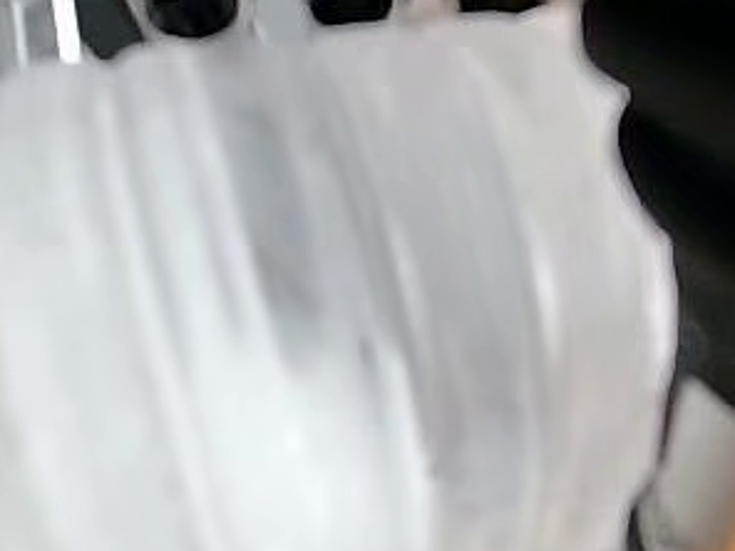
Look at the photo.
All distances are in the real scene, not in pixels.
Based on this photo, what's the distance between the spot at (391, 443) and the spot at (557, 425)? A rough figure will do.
1 inch
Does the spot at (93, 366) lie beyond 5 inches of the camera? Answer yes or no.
No
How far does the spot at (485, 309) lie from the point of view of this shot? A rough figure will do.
4 inches
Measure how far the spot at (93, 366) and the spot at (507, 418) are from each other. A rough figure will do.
2 inches
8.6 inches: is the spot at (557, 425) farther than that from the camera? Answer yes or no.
No
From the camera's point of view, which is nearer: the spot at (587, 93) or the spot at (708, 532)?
The spot at (708, 532)
